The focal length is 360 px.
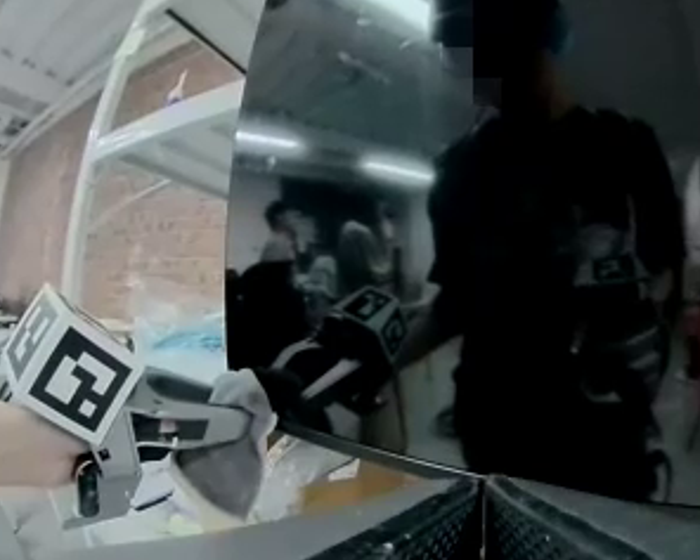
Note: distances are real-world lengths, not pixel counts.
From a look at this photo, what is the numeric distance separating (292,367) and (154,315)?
0.374 metres

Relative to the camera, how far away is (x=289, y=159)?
1.122ft

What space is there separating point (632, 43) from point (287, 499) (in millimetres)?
600

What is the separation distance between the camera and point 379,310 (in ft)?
0.870

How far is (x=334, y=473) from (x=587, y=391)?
42.4 centimetres

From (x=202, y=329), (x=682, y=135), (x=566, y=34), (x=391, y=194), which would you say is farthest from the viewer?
(x=202, y=329)

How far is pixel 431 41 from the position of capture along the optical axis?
0.241 m

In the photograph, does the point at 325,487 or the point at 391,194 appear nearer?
the point at 391,194

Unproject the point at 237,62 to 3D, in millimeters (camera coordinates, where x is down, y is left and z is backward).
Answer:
(-669, 386, -1088)

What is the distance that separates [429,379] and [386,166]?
15.8 cm

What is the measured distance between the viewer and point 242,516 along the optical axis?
1.038 feet

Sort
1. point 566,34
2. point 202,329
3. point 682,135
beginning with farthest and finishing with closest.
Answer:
point 202,329, point 566,34, point 682,135

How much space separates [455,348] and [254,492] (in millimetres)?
249

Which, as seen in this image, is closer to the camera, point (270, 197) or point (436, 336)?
point (436, 336)

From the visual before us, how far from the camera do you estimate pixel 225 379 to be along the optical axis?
1.154 feet

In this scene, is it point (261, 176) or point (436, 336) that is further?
point (261, 176)

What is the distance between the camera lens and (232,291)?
15.75 inches

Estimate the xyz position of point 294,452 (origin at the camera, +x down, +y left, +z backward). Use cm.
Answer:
(23.0, 8.5, -47.5)

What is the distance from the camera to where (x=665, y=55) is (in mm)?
130

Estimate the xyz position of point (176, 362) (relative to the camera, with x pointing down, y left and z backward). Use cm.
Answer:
(12.2, 27.4, -56.2)

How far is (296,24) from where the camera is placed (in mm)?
360

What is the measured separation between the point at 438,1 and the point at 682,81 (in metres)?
0.192

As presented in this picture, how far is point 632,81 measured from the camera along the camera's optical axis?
14.5 cm
